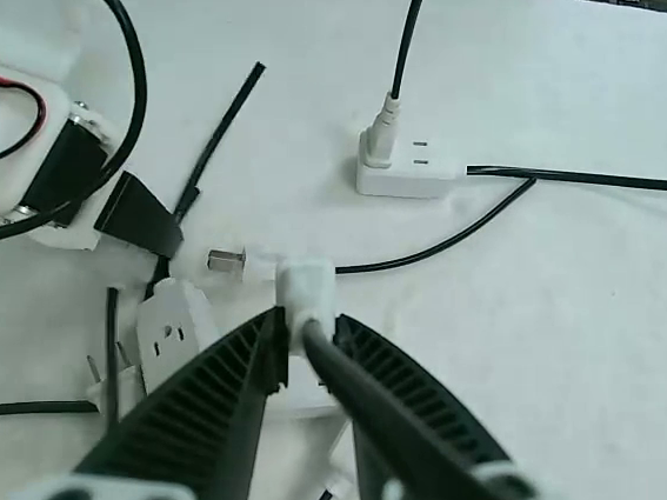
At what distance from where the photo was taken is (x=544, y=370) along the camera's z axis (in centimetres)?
23.4

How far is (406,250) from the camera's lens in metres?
0.265

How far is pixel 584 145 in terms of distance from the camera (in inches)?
11.79

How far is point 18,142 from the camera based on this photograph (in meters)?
0.161

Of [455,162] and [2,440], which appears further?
[455,162]

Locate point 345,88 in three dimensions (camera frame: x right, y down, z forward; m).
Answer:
(0.007, -0.097, 0.321)

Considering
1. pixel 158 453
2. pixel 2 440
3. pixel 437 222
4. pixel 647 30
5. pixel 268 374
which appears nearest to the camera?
pixel 158 453

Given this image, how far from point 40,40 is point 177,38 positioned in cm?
9.2

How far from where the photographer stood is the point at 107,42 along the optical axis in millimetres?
346

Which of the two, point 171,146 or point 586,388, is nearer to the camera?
point 586,388

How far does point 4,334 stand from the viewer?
24.6 centimetres

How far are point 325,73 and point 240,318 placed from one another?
0.546ft

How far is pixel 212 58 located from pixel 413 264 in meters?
0.188

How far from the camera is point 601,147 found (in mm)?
299

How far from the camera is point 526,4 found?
361mm

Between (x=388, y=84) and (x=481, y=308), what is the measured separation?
15.1 cm

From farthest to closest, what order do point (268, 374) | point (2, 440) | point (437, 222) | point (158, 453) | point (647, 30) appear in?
point (647, 30) > point (437, 222) > point (2, 440) > point (268, 374) > point (158, 453)

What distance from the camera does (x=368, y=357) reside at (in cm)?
11.3

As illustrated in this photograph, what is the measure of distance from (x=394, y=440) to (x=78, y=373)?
0.654 feet

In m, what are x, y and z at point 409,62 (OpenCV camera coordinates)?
(0.047, -0.116, 0.333)

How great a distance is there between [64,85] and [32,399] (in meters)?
0.196

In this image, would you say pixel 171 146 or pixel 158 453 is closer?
pixel 158 453

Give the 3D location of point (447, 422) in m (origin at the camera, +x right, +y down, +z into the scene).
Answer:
(0.020, 0.030, 0.093)
